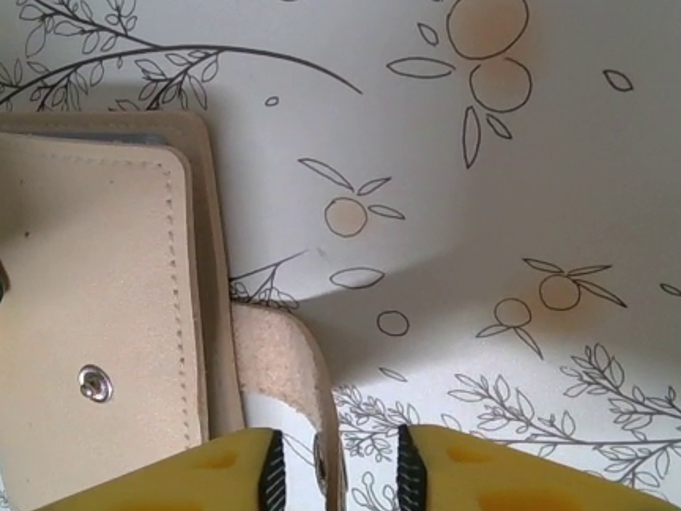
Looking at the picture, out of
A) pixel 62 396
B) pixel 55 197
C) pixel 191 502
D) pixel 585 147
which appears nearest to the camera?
pixel 191 502

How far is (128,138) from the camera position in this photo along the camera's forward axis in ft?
0.399

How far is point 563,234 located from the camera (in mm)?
102

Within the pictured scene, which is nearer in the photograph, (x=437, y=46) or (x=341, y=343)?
(x=437, y=46)

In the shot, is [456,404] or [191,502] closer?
[191,502]

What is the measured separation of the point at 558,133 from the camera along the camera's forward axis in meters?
0.096

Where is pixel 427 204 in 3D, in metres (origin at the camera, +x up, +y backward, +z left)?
(0.009, -0.109, -0.016)

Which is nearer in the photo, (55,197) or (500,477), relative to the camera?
(500,477)

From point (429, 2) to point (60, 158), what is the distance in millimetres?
74

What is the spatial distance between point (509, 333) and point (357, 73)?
0.054m

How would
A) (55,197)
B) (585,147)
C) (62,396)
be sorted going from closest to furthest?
(585,147) < (55,197) < (62,396)

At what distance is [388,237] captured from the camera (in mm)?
115

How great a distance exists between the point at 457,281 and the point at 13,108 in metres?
0.110

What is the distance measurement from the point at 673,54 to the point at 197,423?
0.107 metres

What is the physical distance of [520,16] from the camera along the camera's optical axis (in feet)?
0.303

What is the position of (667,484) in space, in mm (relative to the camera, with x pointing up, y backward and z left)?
(-40, -110, -58)

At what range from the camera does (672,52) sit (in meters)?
0.086

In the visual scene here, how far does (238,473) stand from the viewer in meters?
0.075

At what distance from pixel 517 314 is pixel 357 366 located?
0.116 feet

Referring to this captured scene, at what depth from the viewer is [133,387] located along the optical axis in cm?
13.0

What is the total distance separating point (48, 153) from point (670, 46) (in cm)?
10.8

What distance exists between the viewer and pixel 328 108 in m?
0.110

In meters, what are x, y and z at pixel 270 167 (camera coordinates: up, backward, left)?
(0.017, -0.119, 0.014)
